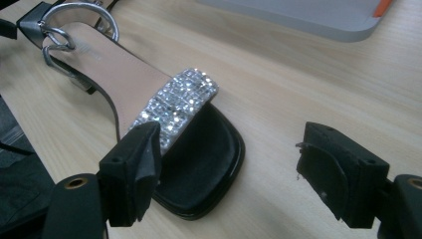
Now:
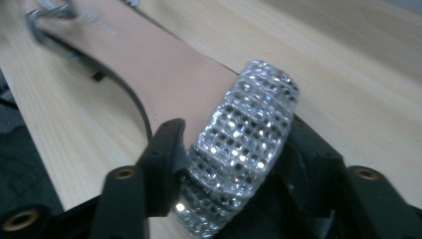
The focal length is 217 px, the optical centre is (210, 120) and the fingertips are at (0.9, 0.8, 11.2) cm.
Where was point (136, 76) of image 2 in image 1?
[112, 85]
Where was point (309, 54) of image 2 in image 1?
[235, 64]
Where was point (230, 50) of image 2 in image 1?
[182, 68]
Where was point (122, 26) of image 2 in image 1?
[106, 54]
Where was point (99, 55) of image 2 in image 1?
[88, 73]
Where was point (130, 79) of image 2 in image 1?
[108, 88]
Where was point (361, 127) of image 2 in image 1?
[270, 105]
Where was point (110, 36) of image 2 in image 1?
[97, 60]
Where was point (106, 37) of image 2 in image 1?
[95, 61]
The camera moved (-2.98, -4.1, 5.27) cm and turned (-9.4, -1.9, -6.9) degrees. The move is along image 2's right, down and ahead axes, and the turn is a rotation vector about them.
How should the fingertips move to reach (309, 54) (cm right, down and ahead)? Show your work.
Match in image 1: (235, 64)
Lens distortion: small
Without the rotation = (235, 64) rotated by (9.4, 1.9, 6.9) degrees = (253, 28)
Shift in x = 253 - 309 = -56 px
Pixels from centre = 253 - 210 = 43 px
Depth = (focal length * move right - pixels from centre * move ahead) / shift = (217 * (-2.98) - 43 * 5.27) / (-56) = (-646.66 - 226.61) / (-56) = -873.27 / (-56) = 15.6 cm
Right of the camera = (x - centre x) * depth / focal length = (309 - 210) * 15.6 / 217 = 7.1 cm
Down from the camera = (y - centre y) * depth / focal length = (54 - 120) * 15.6 / 217 = -4.7 cm
From the fingertips = (right, down, depth) - fingertips = (7.1, -4.7, 15.6) - (0.9, 0.8, 11.2) = (6.2, -5.5, 4.4) cm
If I closed now, would that point be between the fingertips? no
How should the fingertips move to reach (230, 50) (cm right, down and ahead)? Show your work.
Match in image 1: (182, 68)
Lens distortion: small
Without the rotation = (182, 68) rotated by (9.4, 1.9, 6.9) degrees = (197, 26)
Shift in x = 197 - 230 = -33 px
Pixels from centre = 197 - 210 = -13 px
Depth = (focal length * move right - pixels from centre * move ahead) / shift = (217 * (-2.98) - (-13) * 5.27) / (-33) = (-646.66 - (-68.51)) / (-33) = -578.15 / (-33) = 17.5 cm
Right of the camera = (x - centre x) * depth / focal length = (230 - 210) * 17.5 / 217 = 1.6 cm
Down from the camera = (y - centre y) * depth / focal length = (50 - 120) * 17.5 / 217 = -5.6 cm
From the fingertips = (right, down, depth) - fingertips = (1.6, -5.6, 17.5) - (0.9, 0.8, 11.2) = (0.7, -6.4, 6.3) cm
If I closed now, would that point be between the fingertips? no
